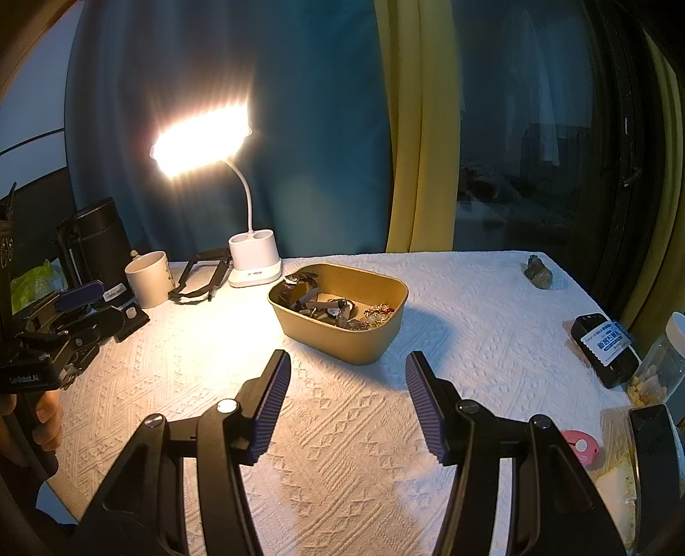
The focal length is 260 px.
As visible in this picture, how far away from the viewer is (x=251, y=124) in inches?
15.98

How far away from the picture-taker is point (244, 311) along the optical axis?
39.4cm

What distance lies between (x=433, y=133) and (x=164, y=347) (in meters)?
0.54

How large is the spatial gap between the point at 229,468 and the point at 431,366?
26.0 cm

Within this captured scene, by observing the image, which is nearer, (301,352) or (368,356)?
(368,356)

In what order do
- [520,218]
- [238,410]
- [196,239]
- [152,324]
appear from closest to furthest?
[238,410] < [152,324] < [196,239] < [520,218]

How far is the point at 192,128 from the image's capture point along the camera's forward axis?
250mm

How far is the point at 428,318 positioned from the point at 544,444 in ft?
0.99

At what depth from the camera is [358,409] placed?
0.776 feet

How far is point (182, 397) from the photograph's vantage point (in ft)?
0.81

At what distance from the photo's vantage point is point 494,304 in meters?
0.35

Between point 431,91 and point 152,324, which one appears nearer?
point 431,91

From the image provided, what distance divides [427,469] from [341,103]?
53.1 centimetres

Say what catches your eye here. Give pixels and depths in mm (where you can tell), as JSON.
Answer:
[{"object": "jewelry", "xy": [340, 305], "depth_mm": 324}, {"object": "jar", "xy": [662, 364]}, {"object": "small stone", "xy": [537, 272], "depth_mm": 375}, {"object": "black box", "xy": [603, 348]}]

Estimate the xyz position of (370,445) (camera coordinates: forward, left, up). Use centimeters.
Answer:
(20.1, -2.1, -14.1)

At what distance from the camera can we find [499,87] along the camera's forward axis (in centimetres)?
48.7

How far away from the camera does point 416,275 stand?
1.469ft

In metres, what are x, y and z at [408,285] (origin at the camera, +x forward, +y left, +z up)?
(0.423, -0.102, 0.001)
